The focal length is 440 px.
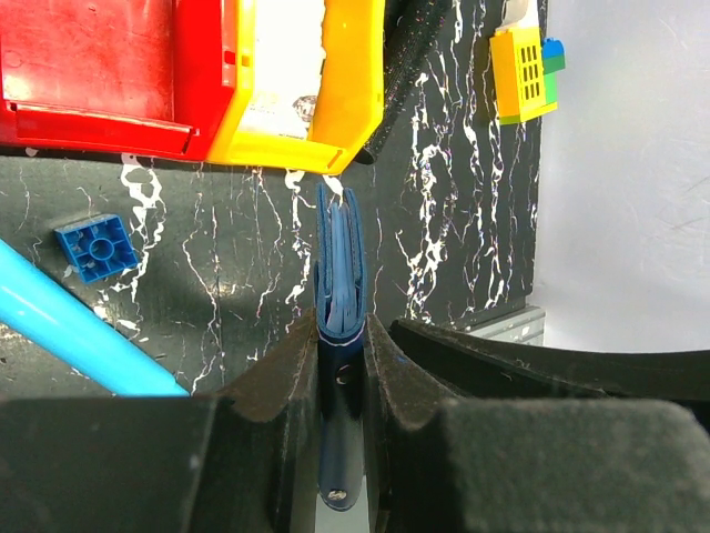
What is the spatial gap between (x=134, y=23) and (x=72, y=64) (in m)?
0.050

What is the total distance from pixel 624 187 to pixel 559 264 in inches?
5.55

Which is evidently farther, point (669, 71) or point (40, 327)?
point (669, 71)

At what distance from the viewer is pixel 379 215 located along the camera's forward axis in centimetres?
45.5

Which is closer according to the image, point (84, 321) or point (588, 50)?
point (84, 321)

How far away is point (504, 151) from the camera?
58.6 cm

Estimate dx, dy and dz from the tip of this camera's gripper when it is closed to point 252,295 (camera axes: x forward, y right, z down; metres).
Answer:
(0.222, -0.079, 0.004)

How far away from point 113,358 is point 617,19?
27.70 inches

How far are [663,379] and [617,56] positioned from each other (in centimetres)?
62.9

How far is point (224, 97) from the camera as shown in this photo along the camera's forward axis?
0.261 meters

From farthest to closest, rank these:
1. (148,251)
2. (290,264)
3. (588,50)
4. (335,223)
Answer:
(588,50)
(290,264)
(148,251)
(335,223)

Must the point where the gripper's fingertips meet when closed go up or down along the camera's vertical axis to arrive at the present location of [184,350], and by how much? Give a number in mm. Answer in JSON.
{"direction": "down", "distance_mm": 45}

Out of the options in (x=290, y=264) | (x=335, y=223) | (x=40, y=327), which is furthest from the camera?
(x=290, y=264)

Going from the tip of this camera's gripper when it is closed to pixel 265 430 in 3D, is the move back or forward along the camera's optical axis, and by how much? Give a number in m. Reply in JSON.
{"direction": "back", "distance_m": 0.106}

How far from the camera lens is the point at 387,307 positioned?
18.93 inches

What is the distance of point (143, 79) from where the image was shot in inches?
11.49

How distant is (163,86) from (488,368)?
0.936 ft

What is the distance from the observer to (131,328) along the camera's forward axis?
311 mm

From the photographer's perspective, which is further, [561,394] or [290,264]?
[290,264]

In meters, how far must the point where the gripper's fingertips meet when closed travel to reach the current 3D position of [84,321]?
0.192

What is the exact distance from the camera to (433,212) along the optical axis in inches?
20.01

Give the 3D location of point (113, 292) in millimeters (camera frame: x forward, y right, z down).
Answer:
(301, -163, 16)

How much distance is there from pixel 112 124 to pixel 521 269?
1.905 ft

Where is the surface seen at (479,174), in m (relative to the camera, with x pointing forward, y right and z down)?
(0.558, 0.171, -0.122)

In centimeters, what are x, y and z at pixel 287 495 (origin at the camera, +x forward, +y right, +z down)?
(6.3, -0.9, 3.3)

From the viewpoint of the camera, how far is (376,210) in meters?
0.450

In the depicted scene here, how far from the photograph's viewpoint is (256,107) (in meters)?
0.335
